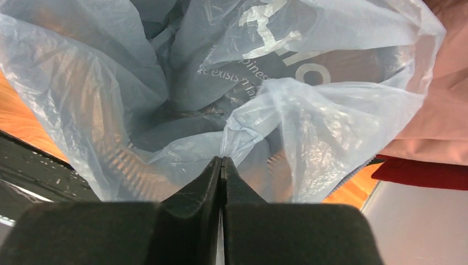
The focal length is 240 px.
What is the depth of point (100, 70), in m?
0.158
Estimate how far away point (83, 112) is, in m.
0.150
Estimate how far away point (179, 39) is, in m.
0.272
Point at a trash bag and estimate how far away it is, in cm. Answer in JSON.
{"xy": [100, 69], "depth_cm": 15.8}
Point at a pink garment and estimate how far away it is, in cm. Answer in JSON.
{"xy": [431, 141], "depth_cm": 28.6}
